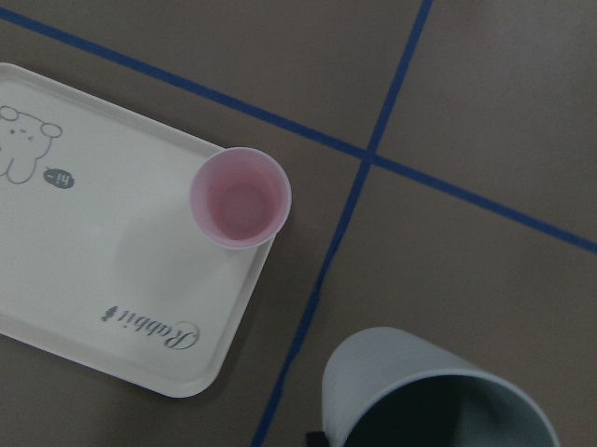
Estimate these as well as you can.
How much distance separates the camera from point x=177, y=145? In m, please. around 0.420 metres
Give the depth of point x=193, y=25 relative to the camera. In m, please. around 0.426 metres
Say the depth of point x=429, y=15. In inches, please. around 17.4 inches
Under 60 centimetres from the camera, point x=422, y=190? yes
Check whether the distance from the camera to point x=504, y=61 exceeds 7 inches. yes
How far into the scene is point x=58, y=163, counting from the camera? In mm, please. around 388 millimetres
